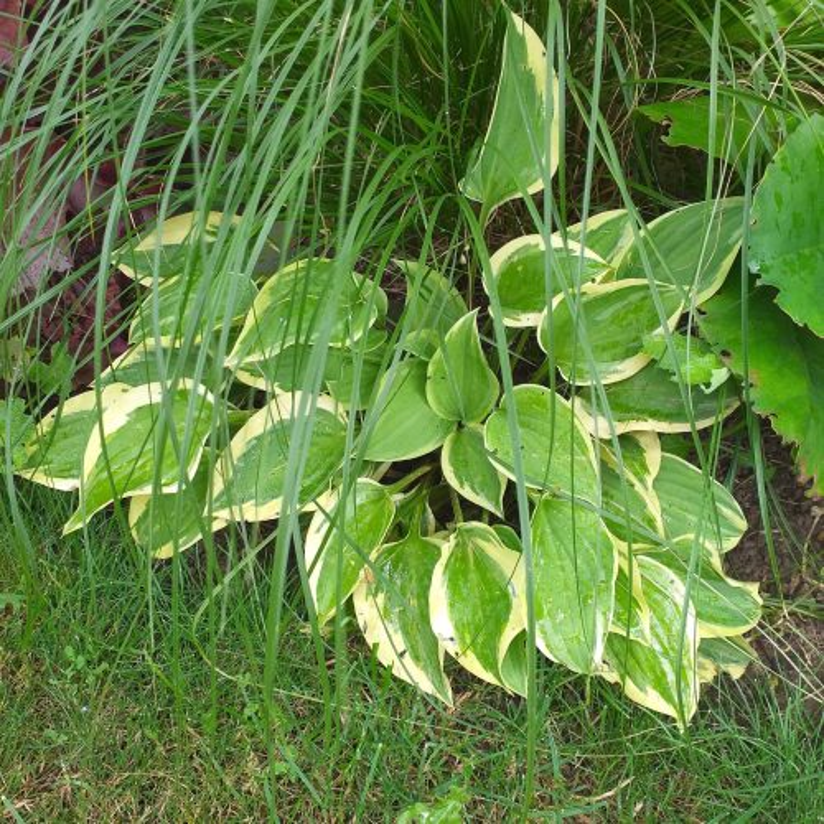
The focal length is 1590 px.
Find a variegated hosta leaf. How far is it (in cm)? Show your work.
Position in the image: (518, 124)
Edge pixels: (488, 213), (534, 32)
Span in pixels = sqrt((534 - 488)^2 + (213 - 32)^2) = 187 px
Real span ≈ 14.5 cm
Depth = focal length * real span / span in pixels = 1590 * 14.5 / 187 = 123.3 cm
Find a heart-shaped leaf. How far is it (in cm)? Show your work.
Position in the image: (462, 374)
Edge pixels: (462, 419), (465, 315)
Span in pixels = sqrt((465 - 462)^2 + (419 - 315)^2) = 104 px
Real span ≈ 8.2 cm
Depth = focal length * real span / span in pixels = 1590 * 8.2 / 104 = 125.4 cm
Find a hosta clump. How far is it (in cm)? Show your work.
Position in the image: (445, 409)
Edge pixels: (109, 369), (729, 495)
Span in pixels = sqrt((729 - 109)^2 + (495 - 369)^2) = 633 px
Real span ≈ 49.9 cm
Depth = focal length * real span / span in pixels = 1590 * 49.9 / 633 = 125.3 cm
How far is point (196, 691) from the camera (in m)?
1.286
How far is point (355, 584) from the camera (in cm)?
125.3
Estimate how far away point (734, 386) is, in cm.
125.6
